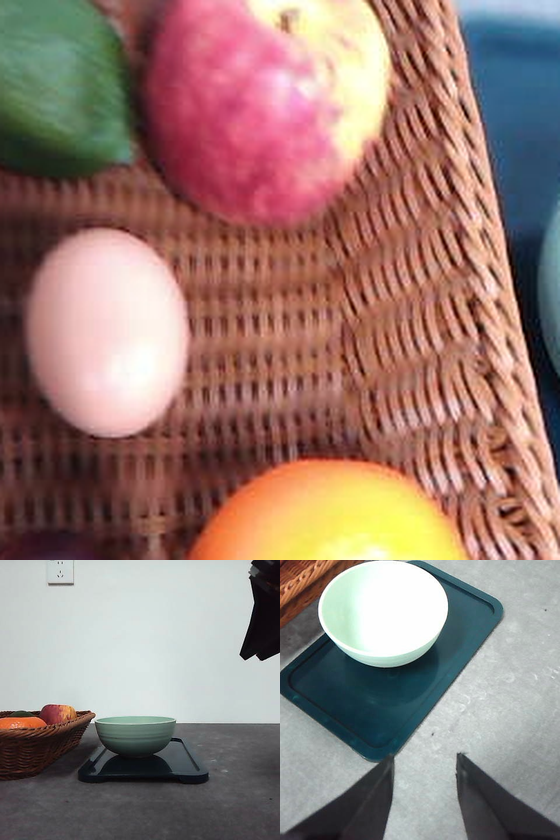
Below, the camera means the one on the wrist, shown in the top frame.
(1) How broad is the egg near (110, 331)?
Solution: 0.044 m
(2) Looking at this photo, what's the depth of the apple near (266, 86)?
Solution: 0.272 m
